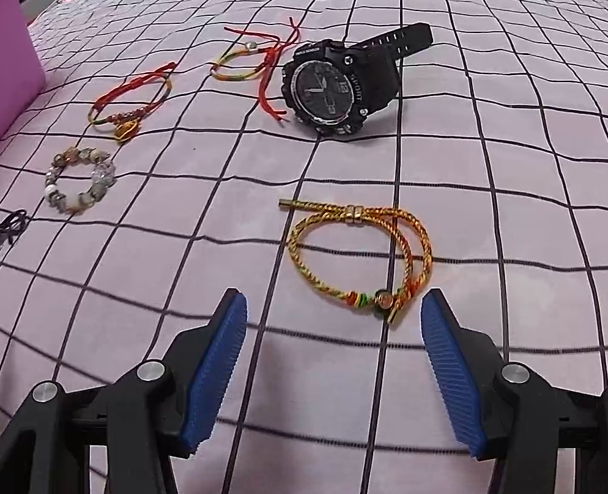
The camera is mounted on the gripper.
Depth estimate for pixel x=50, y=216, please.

Around 20.3cm.

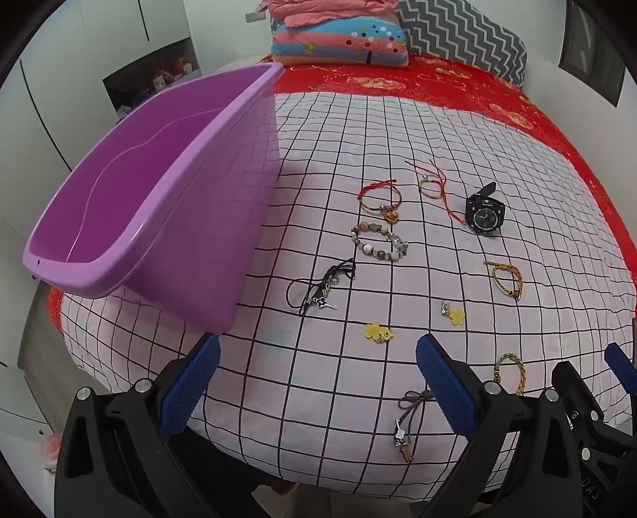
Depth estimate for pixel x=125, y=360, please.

Around 24.5cm.

